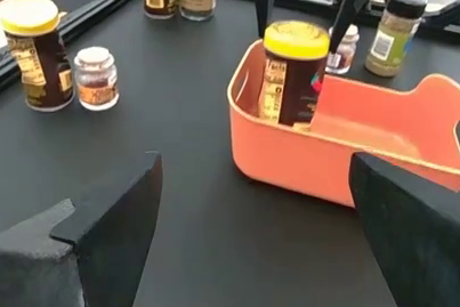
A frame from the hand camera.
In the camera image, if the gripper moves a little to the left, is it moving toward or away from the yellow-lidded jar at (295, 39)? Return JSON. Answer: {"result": "away from"}
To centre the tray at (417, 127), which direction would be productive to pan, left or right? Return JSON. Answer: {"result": "right"}
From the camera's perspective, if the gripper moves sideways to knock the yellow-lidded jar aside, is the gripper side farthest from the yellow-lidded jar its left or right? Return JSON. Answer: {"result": "left"}
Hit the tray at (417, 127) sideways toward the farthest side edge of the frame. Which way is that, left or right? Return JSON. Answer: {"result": "left"}
